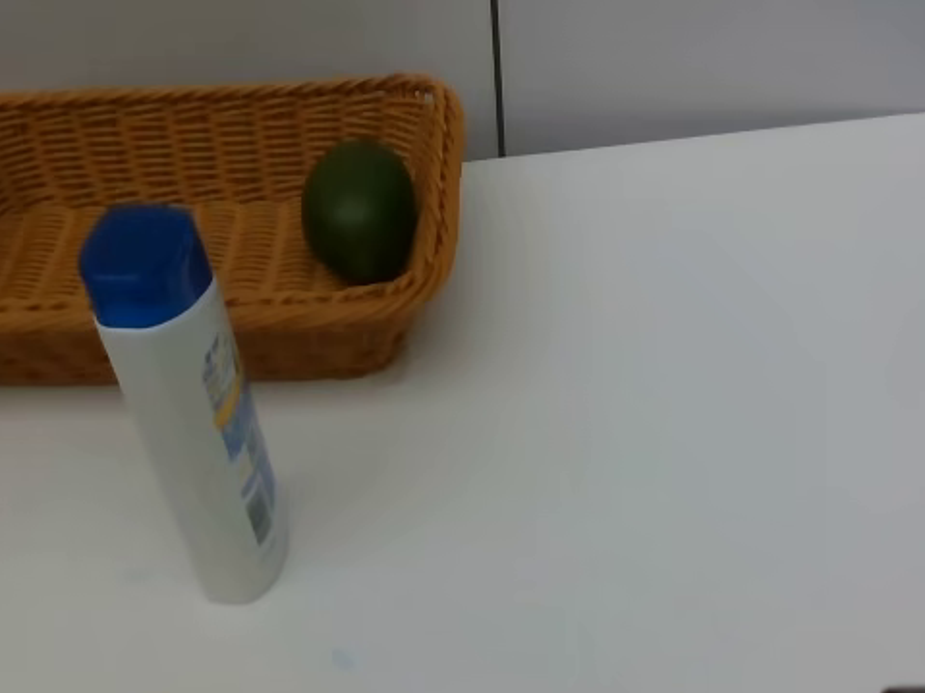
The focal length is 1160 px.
(1) In the picture, is the white blue-capped tube further left or further right than the green avocado?
Options: left | right
Solution: left
(2) Is the white blue-capped tube small enough across to fit between gripper fingers set to 0.02 m?
Options: No | Yes
Solution: No
(3) Determine whether the white blue-capped tube is down or up from the green avocado in the image.
Options: up | down
Solution: down
